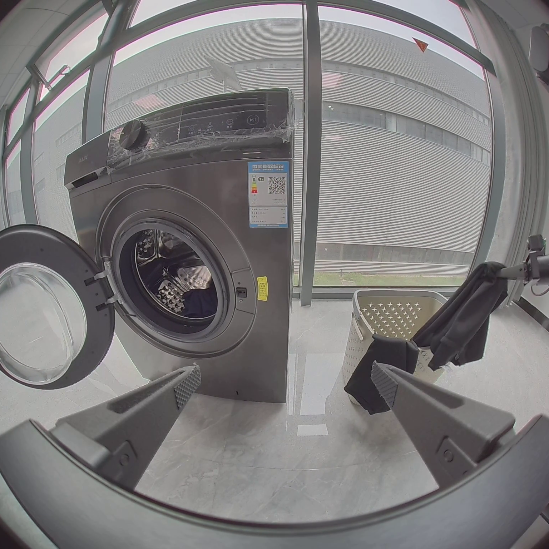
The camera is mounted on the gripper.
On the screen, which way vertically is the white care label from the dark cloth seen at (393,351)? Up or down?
up
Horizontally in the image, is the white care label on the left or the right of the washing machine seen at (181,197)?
right
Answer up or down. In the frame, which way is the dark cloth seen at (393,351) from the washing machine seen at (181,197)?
down
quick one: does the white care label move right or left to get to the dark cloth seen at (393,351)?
right
